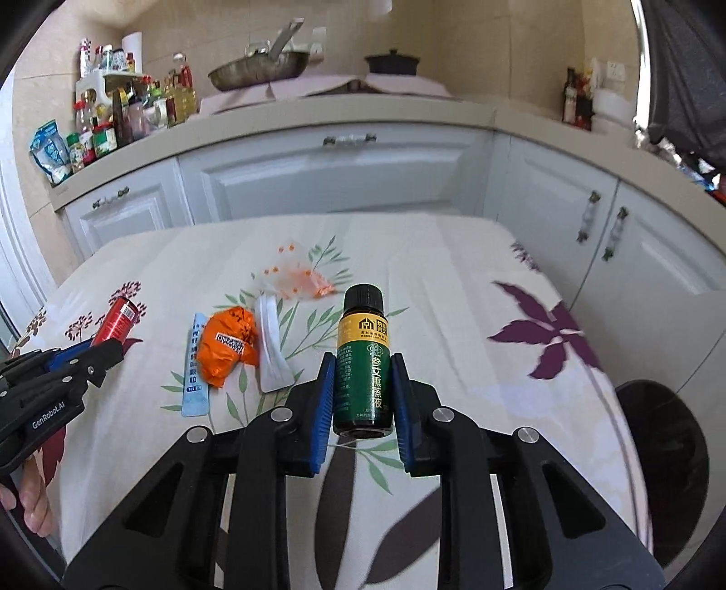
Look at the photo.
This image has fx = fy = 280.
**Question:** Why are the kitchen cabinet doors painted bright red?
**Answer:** They're white, not red.

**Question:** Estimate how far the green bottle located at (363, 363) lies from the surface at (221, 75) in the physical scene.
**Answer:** Approximately 0.881 meters.

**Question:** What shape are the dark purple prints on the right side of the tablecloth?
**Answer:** Leaf or petal shapes

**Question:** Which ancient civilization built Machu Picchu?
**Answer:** Machu Picchu was built by the Inca in the 15th century.

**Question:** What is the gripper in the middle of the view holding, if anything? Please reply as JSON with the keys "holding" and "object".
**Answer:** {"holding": true, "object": "small bottle with a black cap"}

